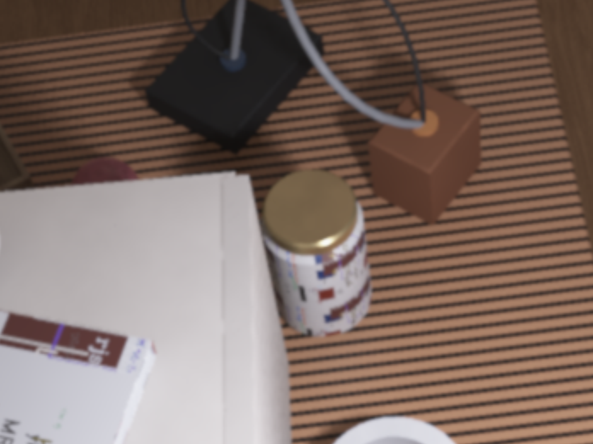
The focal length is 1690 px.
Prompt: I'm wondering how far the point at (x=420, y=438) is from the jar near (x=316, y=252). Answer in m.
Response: 0.15 m

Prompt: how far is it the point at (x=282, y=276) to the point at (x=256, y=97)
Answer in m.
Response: 0.22 m

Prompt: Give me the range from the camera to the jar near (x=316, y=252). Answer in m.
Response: 1.20 m

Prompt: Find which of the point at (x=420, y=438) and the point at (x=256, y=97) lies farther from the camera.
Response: the point at (x=256, y=97)

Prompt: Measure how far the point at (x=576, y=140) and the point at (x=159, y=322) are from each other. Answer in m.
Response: 1.29 m

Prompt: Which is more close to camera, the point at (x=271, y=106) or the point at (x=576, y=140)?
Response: the point at (x=271, y=106)

